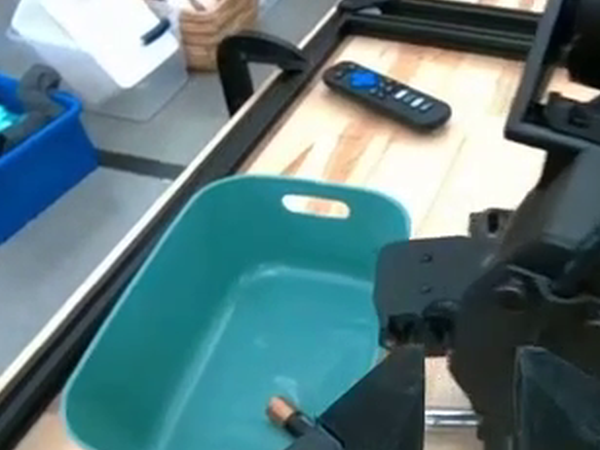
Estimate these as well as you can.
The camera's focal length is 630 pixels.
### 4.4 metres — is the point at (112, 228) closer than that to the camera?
Yes

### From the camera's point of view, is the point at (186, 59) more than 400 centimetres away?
No

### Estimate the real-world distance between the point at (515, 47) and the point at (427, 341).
~48.4 centimetres

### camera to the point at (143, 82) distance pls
223.8 centimetres.

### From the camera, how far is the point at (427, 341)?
It's 26.6 centimetres away.

